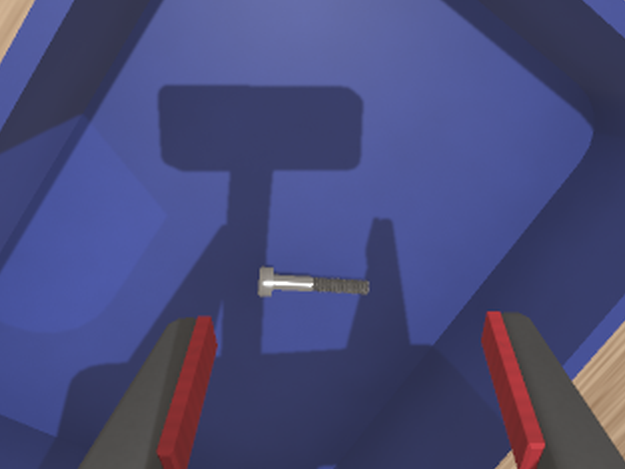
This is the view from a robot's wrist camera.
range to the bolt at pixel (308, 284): 20.6cm.
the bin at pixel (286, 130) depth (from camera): 19.0cm.
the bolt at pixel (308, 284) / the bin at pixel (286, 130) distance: 6.2cm.
